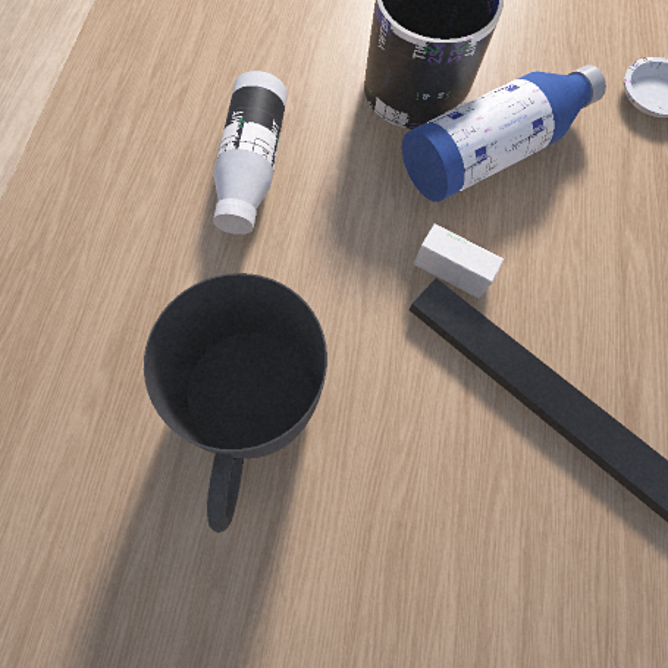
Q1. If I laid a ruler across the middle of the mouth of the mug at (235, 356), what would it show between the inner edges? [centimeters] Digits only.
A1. 9.6

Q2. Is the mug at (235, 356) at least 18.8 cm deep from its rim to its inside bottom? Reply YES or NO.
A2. NO

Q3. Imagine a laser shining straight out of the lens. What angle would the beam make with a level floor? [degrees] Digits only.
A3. 72

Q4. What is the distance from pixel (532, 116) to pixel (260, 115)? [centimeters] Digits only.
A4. 20.0

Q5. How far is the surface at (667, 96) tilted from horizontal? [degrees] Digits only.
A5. 0

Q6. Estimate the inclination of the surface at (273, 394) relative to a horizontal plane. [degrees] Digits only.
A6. 0

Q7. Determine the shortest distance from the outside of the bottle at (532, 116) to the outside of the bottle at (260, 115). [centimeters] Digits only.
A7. 9.6

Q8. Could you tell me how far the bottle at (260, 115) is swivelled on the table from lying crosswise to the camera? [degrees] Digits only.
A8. 83

